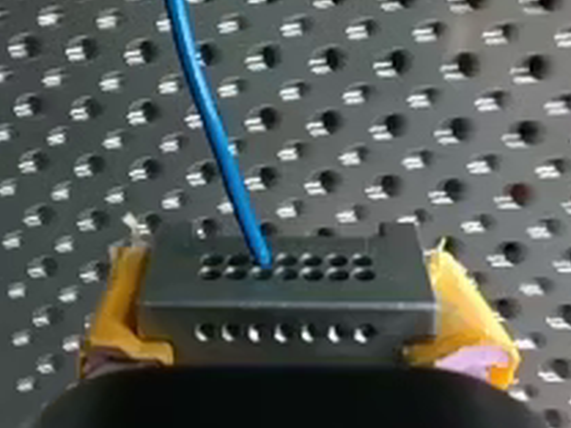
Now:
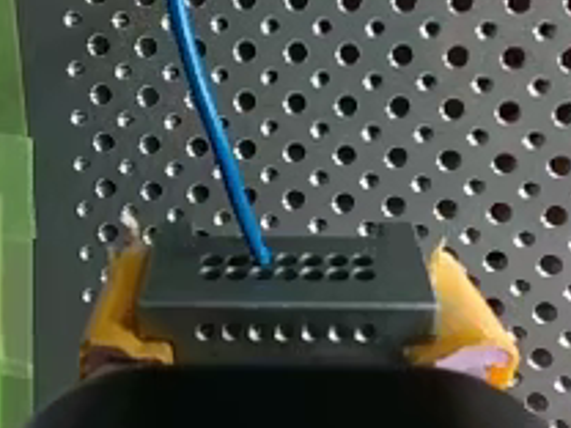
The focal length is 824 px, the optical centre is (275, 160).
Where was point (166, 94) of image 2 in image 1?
[103, 47]
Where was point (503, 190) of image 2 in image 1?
[523, 169]
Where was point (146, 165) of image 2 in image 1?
[84, 135]
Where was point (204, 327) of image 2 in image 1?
on the gripper
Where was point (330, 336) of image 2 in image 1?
moved
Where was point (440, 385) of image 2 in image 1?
on the gripper
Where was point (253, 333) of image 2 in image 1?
moved
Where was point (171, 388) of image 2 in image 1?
on the gripper
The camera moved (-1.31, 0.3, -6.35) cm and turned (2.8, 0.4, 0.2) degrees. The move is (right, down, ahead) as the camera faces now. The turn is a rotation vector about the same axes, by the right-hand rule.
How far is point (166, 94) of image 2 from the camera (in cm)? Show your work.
Same point in image 1: (103, 47)
Lens distortion: small
Corrected for the turn = (103, 47) rotated by (-2.8, -0.4, -0.2) degrees = (98, 88)
Shift in x = 98 - 166 = -68 px
Pixels from centre = 98 - 275 = -177 px
Depth = (focal length × move right - pixels from centre × move ahead) / shift = (824 × (-1.31) - (-177) × (-6.35)) / (-68) = (-1079.44 - 1123.95) / (-68) = -2203.39 / (-68) = 32.4 cm
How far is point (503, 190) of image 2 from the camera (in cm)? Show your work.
Same point in image 1: (523, 169)
Lens distortion: small
Corrected for the turn = (523, 169) rotated by (-2.8, -0.4, -0.2) degrees = (517, 208)
Shift in y = 208 - 190 = 18 px
Pixels from centre = 208 - 160 = 48 px
Depth = (focal length × move down - pixels from centre × move ahead) / shift = (824 × 0.3 - 48 × (-6.35)) / 18 = (247.2 - (-304.8)) / 18 = 552 / 18 = 30.7 cm
